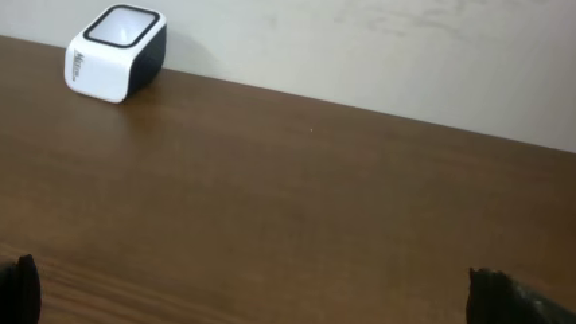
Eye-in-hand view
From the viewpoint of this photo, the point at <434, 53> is 56.9 centimeters away.
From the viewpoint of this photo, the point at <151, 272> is 31.1 centimeters away.
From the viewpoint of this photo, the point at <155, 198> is 38.0 centimeters away.
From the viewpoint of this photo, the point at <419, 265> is 37.5 centimeters away.
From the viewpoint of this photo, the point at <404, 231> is 40.9 centimeters away.
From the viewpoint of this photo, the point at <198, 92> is 57.8 centimeters away.
